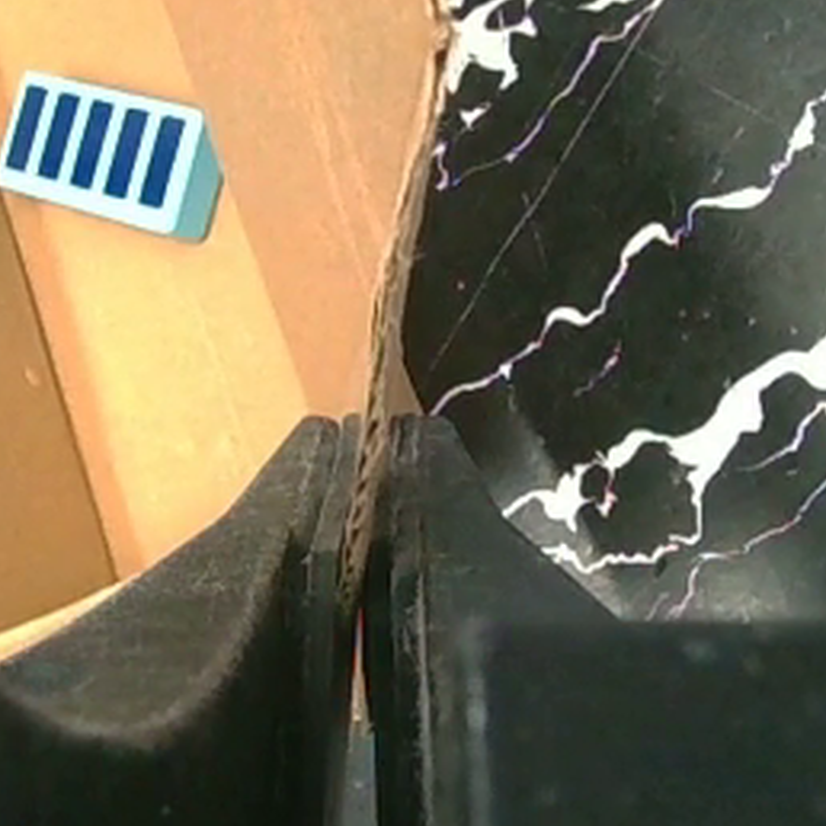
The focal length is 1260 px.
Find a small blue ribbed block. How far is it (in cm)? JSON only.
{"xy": [104, 152], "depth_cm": 29.2}
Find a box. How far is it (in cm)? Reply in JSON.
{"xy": [126, 376], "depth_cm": 29.6}
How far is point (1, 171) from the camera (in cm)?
30.6
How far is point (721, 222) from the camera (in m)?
0.24
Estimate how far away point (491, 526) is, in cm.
10.4
